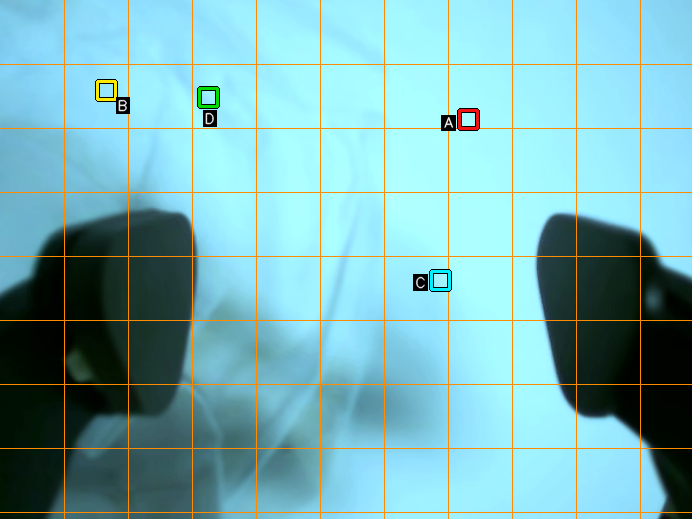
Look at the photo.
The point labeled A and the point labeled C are 8cm apart.
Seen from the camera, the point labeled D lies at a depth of 20cm.
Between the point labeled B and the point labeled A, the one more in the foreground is the point labeled B.
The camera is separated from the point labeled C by 23cm.
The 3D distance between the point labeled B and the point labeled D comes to 4cm.
